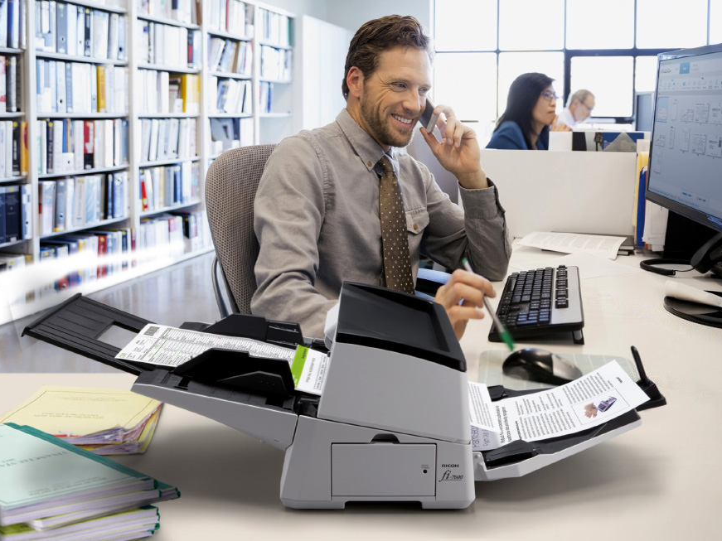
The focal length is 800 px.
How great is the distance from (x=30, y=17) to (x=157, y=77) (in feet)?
4.27

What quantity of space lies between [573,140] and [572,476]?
2.27 meters

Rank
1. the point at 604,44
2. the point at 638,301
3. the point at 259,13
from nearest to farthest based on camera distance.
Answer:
the point at 638,301
the point at 259,13
the point at 604,44

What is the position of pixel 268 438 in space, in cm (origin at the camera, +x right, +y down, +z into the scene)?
(-8, 15, 73)

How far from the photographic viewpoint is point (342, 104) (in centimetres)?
835

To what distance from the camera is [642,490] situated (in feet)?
2.56

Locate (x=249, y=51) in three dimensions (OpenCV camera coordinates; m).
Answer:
(-0.88, -1.74, 6.38)

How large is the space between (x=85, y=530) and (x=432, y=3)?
27.0ft

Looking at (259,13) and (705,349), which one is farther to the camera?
(259,13)

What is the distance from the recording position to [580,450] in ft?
2.58

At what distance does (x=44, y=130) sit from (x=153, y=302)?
3.44ft

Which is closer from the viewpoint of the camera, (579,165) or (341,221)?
(341,221)

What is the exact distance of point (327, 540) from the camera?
0.69 metres

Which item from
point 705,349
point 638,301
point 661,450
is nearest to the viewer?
point 661,450

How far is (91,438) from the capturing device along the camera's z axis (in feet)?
2.95

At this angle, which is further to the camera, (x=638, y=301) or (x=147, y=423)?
(x=638, y=301)

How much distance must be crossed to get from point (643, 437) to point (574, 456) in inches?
4.0

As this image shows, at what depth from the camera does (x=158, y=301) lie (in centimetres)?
445

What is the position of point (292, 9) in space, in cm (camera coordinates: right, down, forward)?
(-64, -243, 746)

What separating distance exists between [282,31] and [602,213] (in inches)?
204

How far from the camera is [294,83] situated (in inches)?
283

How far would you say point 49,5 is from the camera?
4108mm

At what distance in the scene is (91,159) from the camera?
4630 mm
